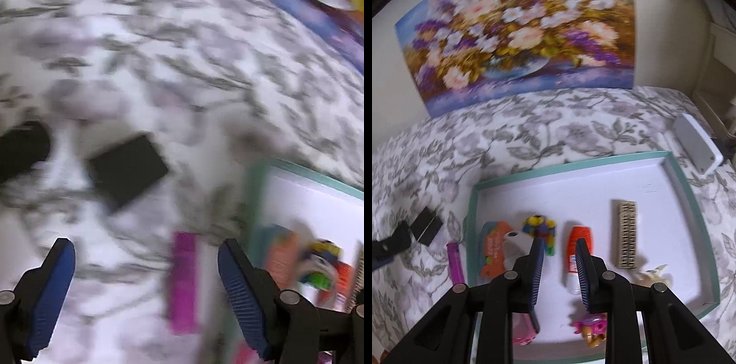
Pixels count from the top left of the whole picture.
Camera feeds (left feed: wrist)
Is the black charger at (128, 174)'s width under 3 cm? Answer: No.
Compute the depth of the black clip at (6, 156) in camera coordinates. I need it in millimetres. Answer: 169
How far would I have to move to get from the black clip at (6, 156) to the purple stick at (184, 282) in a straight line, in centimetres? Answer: 15.3
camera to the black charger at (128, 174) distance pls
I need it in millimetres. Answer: 181
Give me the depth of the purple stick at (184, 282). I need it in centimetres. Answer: 18.9
